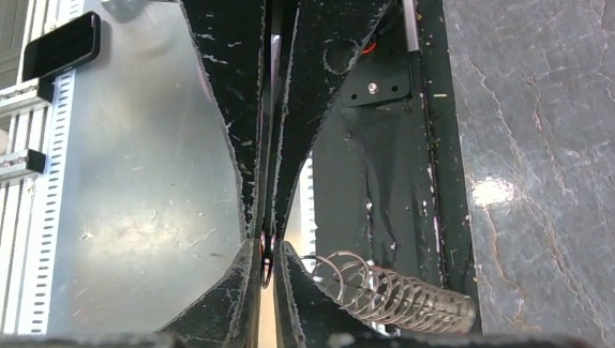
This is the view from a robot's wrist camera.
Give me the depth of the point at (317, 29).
10.0 centimeters.
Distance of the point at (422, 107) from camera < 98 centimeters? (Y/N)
Y.
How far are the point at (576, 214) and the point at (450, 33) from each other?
20.3 centimeters.
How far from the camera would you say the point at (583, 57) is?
41.6 centimeters.
